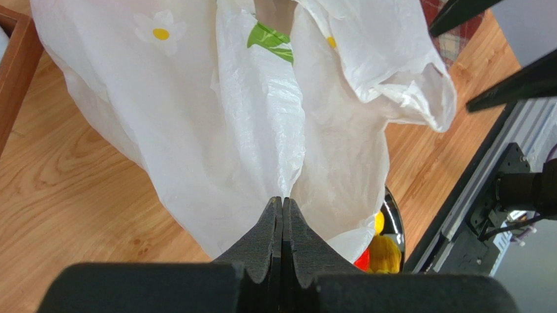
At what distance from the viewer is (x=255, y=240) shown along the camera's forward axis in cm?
9.6

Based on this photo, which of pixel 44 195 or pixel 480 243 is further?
pixel 480 243

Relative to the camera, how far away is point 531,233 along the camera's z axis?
0.580m

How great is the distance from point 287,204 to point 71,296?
111 millimetres

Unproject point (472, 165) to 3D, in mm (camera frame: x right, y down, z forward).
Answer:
(327, 15, 530)

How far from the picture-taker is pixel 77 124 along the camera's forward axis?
289mm

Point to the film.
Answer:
(261, 120)

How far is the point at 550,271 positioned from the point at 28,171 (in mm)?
834

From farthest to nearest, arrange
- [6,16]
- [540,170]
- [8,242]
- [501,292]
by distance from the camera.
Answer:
1. [540,170]
2. [8,242]
3. [6,16]
4. [501,292]

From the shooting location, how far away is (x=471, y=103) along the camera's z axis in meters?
0.195

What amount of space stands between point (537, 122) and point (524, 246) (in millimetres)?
249

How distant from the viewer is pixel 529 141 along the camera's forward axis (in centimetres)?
60.4

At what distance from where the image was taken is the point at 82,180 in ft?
0.939

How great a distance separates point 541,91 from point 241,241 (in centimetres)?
18.0

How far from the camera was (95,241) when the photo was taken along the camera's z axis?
285 mm

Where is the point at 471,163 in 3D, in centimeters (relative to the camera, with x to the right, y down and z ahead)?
(32.5, 1.2, 52.9)

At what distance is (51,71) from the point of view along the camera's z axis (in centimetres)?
28.5

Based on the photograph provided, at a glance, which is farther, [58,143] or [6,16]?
[58,143]
